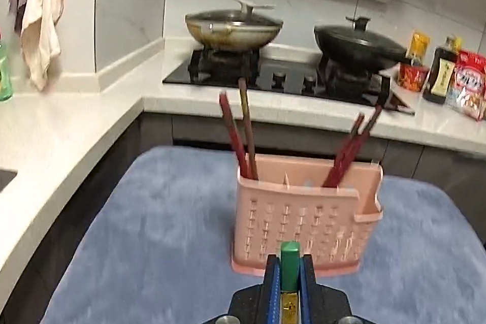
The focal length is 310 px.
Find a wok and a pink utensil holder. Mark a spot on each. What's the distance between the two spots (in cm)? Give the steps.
Wok: pixel (241, 29), depth ≈ 81.9 cm
Pink utensil holder: pixel (284, 206), depth ≈ 34.9 cm
Gap across the image ≈ 48.5 cm
Depth gap = 81.9 - 34.9 = 47.0 cm
Total distance = √(gap across the image² + depth gap²) = √(48.5² + 47.0²) = 67.5 cm
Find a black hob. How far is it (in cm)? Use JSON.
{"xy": [326, 80], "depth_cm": 96.4}
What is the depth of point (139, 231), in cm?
42.7
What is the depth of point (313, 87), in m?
0.93
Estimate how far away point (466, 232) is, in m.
0.56
